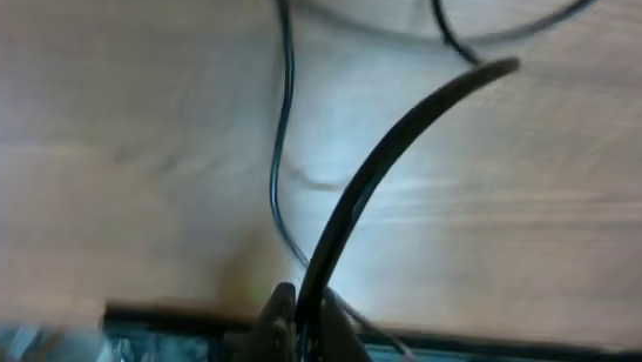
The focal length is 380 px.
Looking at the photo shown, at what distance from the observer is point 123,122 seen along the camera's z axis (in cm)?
25.0

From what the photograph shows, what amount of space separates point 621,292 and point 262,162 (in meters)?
0.34

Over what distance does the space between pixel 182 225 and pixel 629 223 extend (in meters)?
0.35

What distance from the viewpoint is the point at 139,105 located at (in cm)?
24.1

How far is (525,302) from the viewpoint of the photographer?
363 mm

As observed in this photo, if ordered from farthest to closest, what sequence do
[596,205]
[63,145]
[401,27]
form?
[596,205] > [63,145] > [401,27]

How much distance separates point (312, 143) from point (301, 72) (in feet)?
0.17

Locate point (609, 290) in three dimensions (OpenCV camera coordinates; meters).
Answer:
(0.256, 0.097, 0.346)

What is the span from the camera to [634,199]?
27.9cm

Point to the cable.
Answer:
(379, 169)

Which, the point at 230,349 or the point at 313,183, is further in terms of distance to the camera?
the point at 230,349

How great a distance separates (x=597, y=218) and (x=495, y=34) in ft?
0.58

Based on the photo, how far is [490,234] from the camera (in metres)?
0.31

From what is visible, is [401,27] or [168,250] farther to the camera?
[168,250]

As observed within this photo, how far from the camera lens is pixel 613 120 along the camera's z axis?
23.9cm

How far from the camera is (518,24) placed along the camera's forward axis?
8.02 inches

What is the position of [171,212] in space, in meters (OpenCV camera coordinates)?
(-0.119, 0.025, 0.302)

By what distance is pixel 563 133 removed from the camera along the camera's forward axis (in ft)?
0.81
